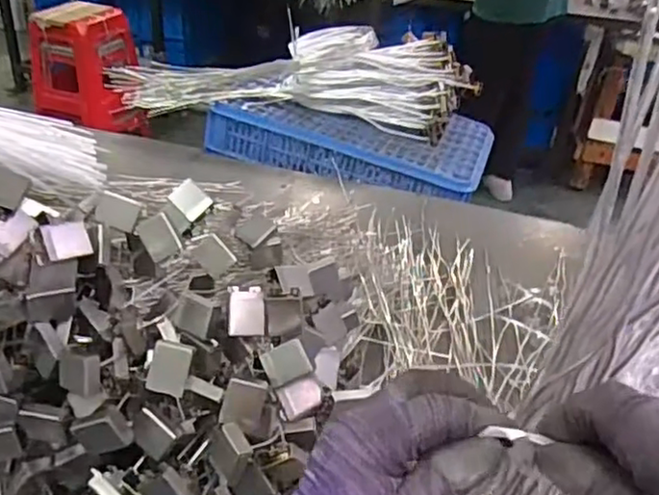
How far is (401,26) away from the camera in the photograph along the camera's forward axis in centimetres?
252.6

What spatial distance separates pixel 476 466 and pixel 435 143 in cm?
116.8

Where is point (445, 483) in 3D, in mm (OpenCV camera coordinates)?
(52, 105, 293)

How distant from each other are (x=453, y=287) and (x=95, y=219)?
1.894ft

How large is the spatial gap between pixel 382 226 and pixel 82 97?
2.021 m

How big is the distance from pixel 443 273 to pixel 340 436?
2.316 ft

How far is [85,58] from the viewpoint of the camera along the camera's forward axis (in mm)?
2588

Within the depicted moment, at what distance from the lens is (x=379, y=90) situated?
4.699 ft

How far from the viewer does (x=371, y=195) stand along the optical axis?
1.185 meters

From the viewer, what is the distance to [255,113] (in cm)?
137.4

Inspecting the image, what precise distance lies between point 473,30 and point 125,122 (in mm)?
1484

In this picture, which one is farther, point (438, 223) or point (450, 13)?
point (450, 13)

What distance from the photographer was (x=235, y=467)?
429 millimetres

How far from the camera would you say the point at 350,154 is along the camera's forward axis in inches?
51.18

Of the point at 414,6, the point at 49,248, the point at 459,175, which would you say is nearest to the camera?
the point at 49,248

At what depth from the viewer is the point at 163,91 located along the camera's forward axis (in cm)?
138.0

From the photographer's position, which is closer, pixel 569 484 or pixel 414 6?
pixel 569 484

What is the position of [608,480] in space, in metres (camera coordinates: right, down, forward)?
(0.112, 0.093, 0.265)

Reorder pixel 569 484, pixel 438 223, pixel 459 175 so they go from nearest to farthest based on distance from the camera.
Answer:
pixel 569 484 → pixel 438 223 → pixel 459 175

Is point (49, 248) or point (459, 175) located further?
point (459, 175)

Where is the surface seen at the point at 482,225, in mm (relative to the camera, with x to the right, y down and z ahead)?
(257, -36, 1107)

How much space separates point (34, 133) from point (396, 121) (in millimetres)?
875

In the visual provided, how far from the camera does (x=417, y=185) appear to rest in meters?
1.310
